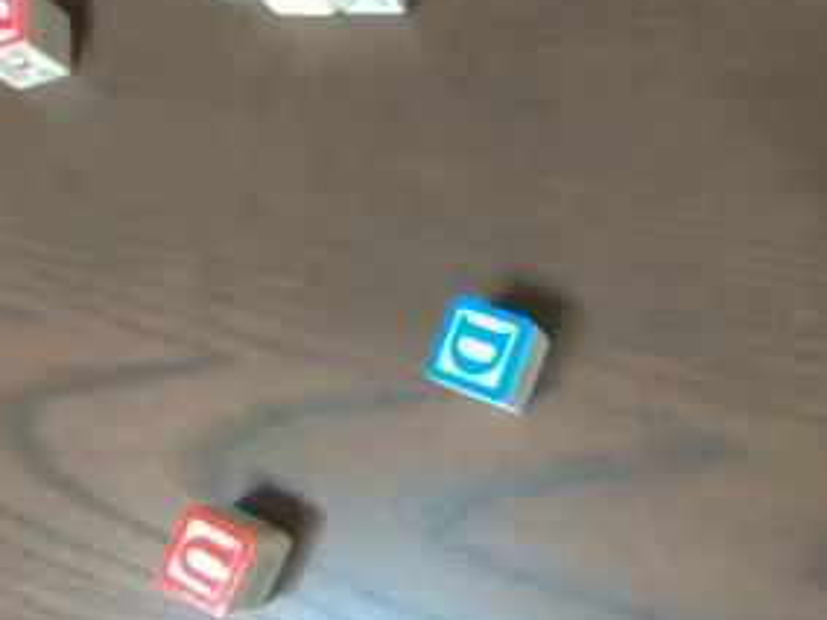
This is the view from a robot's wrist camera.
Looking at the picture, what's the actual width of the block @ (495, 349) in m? 0.04
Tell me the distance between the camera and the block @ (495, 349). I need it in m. 0.32
